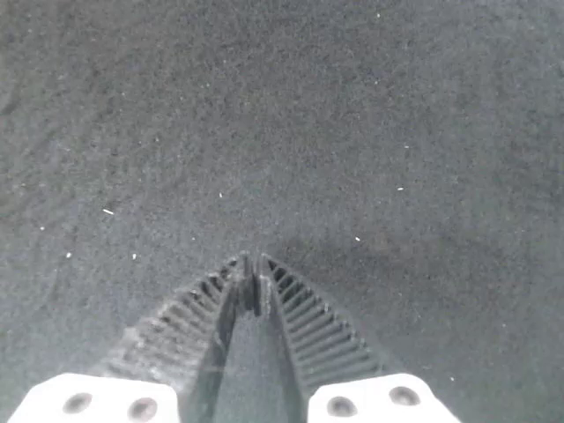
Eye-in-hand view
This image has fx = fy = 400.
### How far does the spot at pixel (365, 143) lie from the point of view of this shot, in mm? Roughly is fine. Digits only.
142

### what's the real distance the spot at pixel (365, 143) to the spot at pixel (298, 108)
(Unit: mm) Roughly is fine. Digits only.
27

### i need the depth for the spot at pixel (133, 200)
(Unit: mm) Roughly is fine. Digits only.
144

### Could you tell me how far apart the spot at pixel (133, 200) and the spot at pixel (388, 51) really are, in mm? Roughly is fine. Digits only.
106

### So how far away from us is the spot at pixel (491, 373) in this picture, in mm? Roughly is fine. Digits only.
137

### What is the Euclidean distance between the spot at pixel (136, 114) and the spot at pixel (491, 373), in mm? Roughly is fine. Digits only.
155

### For this image, determine the depth of the spot at pixel (136, 114). (Unit: mm) Roughly is fine. Digits only.
146

